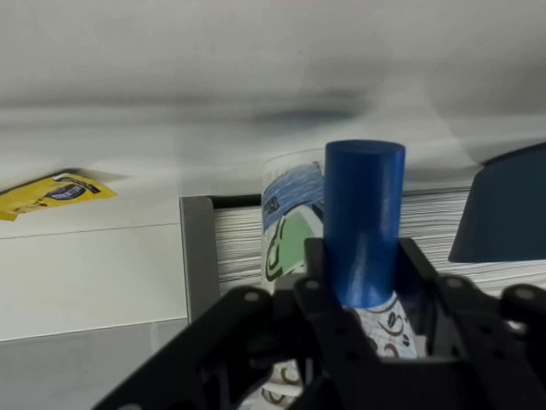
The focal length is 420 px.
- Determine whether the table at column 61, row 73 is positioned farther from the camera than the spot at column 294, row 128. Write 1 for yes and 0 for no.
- 0
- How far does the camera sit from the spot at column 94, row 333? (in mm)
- 424 mm.
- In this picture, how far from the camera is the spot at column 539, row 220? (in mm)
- About 222 mm.
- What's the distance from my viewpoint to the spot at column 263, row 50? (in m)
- Maybe 0.106 m.
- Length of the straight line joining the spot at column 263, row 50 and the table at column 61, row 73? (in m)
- Close to 0.052 m.
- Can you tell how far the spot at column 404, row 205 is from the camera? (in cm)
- 37.3 cm from the camera.
